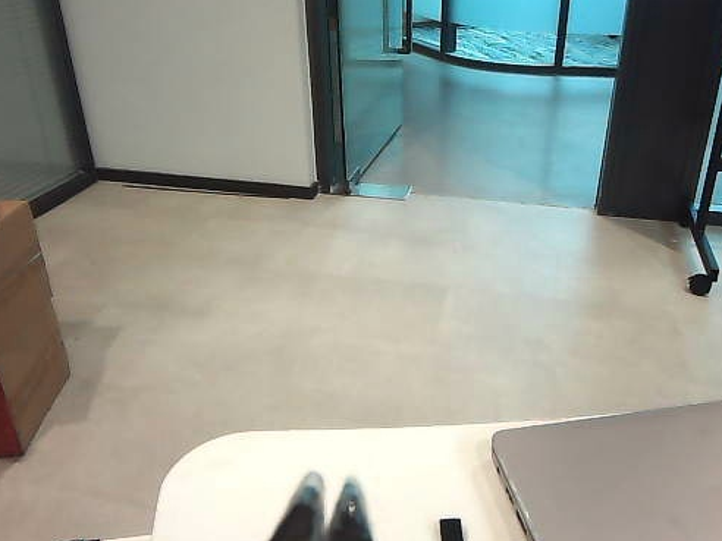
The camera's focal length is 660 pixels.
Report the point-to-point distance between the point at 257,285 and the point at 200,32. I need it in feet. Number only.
3.3
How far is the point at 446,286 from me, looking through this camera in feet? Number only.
6.4
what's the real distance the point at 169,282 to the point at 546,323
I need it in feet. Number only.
3.6
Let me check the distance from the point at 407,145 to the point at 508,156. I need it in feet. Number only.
1.6
